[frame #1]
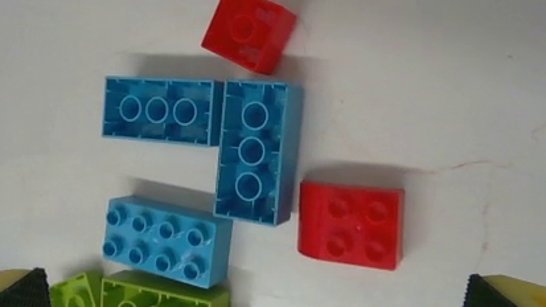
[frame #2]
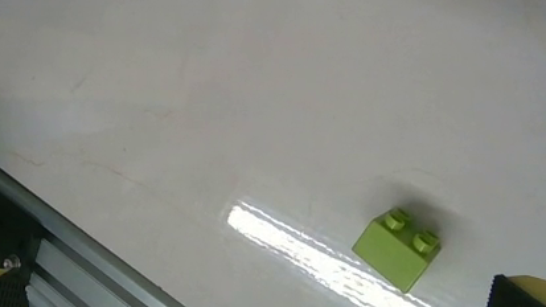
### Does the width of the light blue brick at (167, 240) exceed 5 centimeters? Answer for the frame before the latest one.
No.

